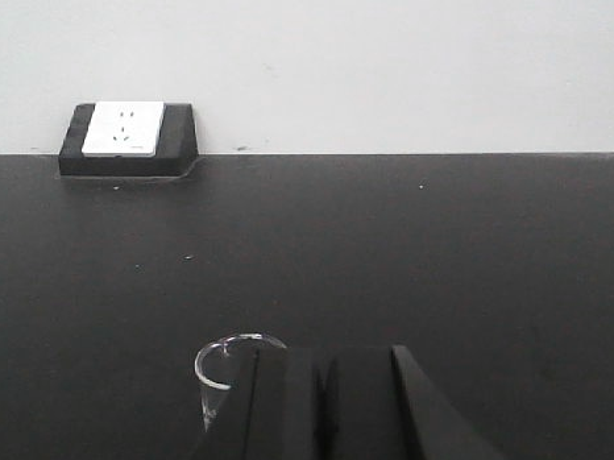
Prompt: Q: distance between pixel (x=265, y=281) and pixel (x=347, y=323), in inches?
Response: Approximately 4 in.

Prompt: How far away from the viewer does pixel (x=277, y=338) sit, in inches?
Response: Around 18 in.

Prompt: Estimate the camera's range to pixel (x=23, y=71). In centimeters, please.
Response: It's roughly 82 cm from the lens.

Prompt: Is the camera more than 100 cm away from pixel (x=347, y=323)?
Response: no

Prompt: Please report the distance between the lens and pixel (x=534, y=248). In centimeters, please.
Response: About 57 cm.

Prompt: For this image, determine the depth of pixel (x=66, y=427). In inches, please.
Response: Around 15 in.

